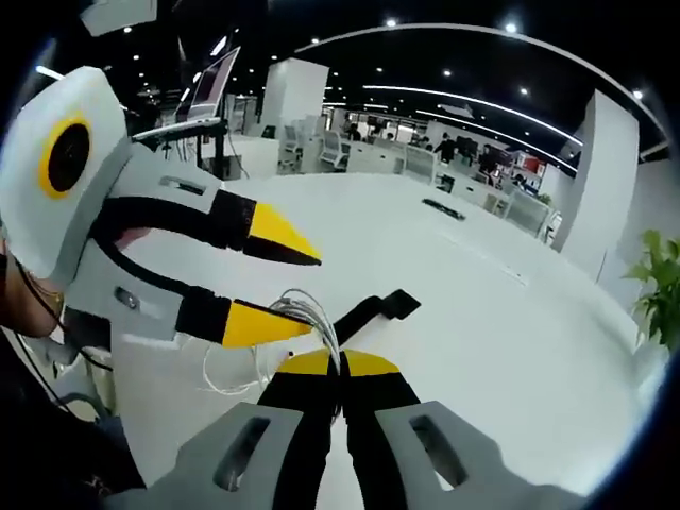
Say whether the black Velcro strap seen at (374, 309) sits closer to the lens than pixel (421, 208) does. Answer: yes
So is pixel (423, 119) further from the camera than 670 cm, would you say? Answer: no
Could you estimate how far pixel (318, 206) is from the camera? Answer: 49.2 cm
I need the actual distance from the black Velcro strap seen at (374, 309) to the white desk seen at (510, 351), not the on-screen one. Answer: 19.9 cm
